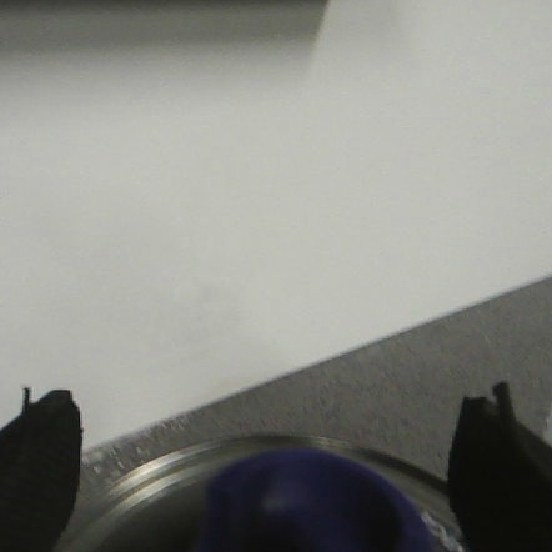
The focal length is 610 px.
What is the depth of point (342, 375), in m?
0.51
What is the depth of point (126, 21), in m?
0.34
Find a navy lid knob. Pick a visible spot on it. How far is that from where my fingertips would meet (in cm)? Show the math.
Where the fingertips would meet: at (268, 437), depth: about 11.6 cm
Navy lid knob: at (301, 520), depth: about 16.1 cm
Ahead = object depth - fingertip depth = 16.1 - 11.6 = 4.5 cm
Right of the fingertips: about 0.8 cm
Down from the fingertips: about 3.4 cm
Distance = sqrt(ahead^2 + right^2 + down^2) = sqrt(4.5^2 + 0.8^2 + 3.4^2) = 5.7 cm
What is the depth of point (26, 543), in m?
0.09
